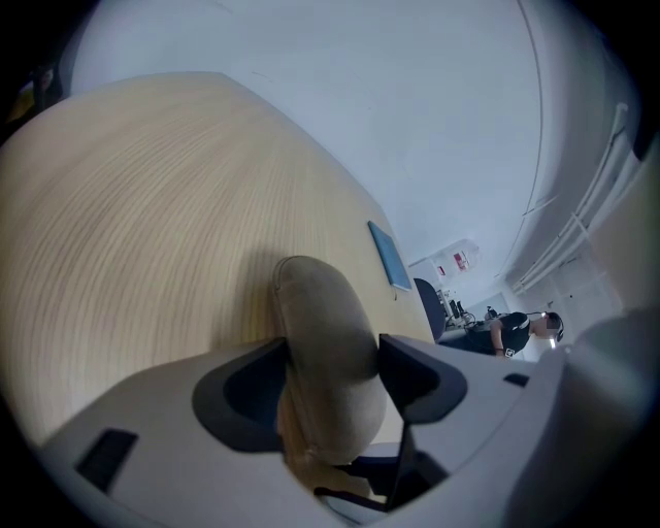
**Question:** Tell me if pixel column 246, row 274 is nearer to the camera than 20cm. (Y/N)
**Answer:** Y.

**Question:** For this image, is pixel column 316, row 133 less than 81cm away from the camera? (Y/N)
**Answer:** Y.

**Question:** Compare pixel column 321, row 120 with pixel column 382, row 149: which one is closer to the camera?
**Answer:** Pixel column 321, row 120, I think.

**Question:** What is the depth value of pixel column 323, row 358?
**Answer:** Looks like 7.4cm.

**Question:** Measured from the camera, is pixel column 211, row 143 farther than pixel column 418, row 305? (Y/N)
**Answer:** N.

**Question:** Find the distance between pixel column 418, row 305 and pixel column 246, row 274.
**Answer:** ~53.0cm

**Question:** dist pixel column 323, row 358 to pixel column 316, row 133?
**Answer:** Looks like 77.4cm.

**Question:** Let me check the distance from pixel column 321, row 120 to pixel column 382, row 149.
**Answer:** They're about 30.9cm apart.

